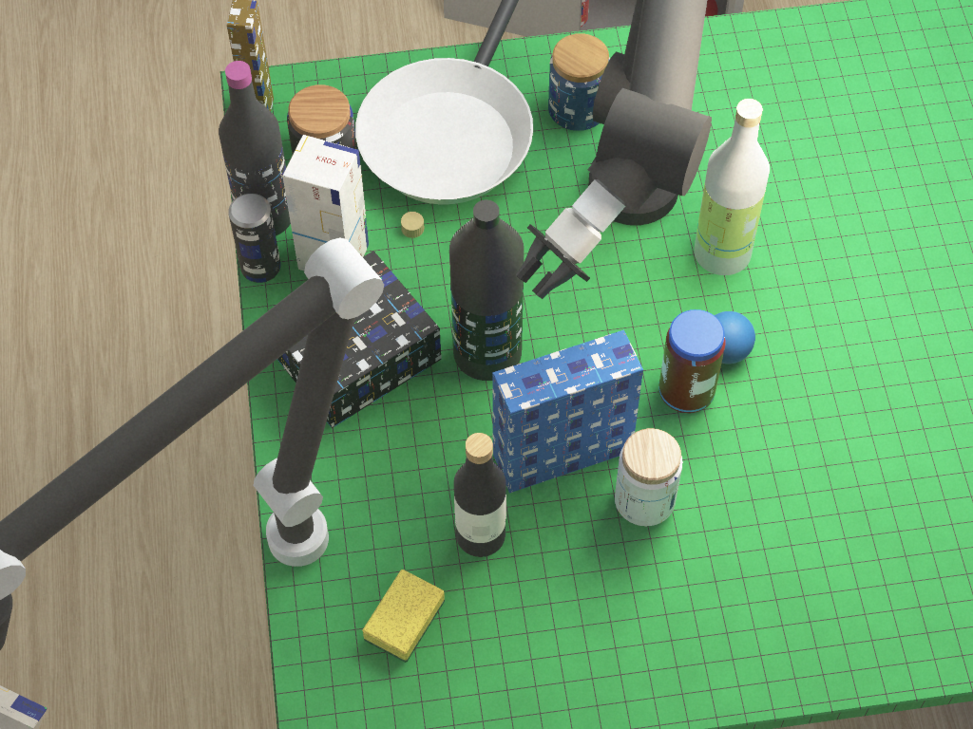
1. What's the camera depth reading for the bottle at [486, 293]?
~216 centimeters
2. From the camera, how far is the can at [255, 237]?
~232 centimeters
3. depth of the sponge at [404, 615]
~214 centimeters
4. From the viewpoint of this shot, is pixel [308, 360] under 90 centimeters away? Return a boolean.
false
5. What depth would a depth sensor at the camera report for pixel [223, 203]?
~358 centimeters
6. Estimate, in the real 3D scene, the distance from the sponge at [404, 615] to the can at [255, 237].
~52 centimeters
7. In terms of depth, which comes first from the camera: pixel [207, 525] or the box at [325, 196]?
the box at [325, 196]
